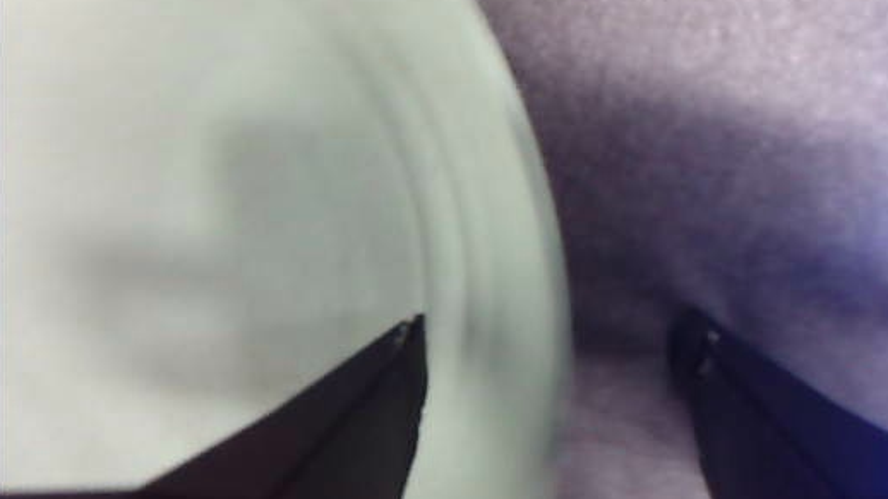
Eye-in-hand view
relative position of the plate at (218, 146) wrt fingertips in gripper coords
Report lengths in cm. Leave out the unit. Use signs: + is left and up and forward.
Answer: [+6.0, +2.9, +1.7]
